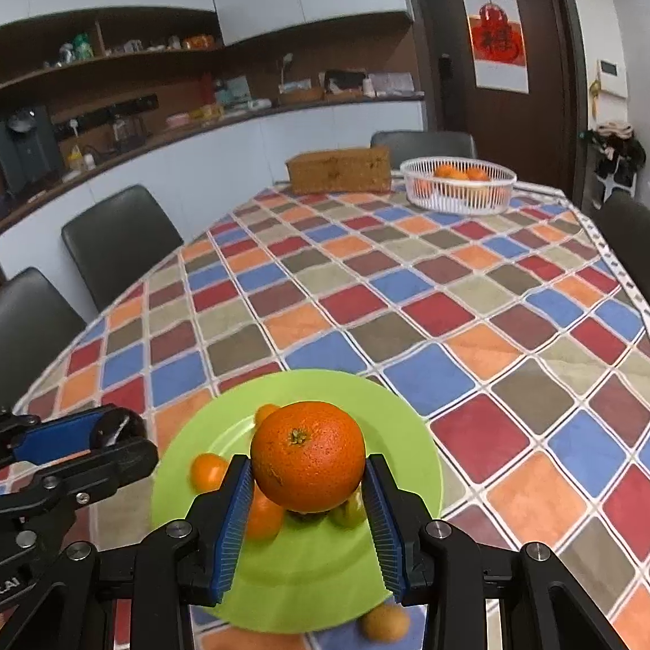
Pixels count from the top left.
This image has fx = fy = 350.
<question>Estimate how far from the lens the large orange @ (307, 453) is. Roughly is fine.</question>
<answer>111 mm</answer>
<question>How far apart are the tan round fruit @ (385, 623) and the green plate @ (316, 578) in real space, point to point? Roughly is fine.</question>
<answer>56 mm</answer>
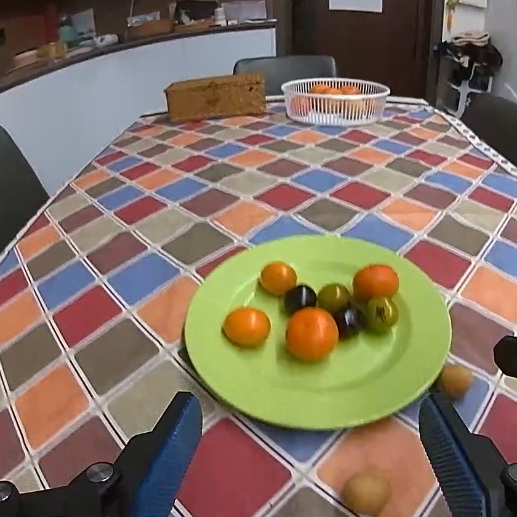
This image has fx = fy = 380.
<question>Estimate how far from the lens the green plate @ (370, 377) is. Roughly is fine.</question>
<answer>274 mm</answer>
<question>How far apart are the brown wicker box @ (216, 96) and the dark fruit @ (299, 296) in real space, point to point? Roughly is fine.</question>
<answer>750 mm</answer>
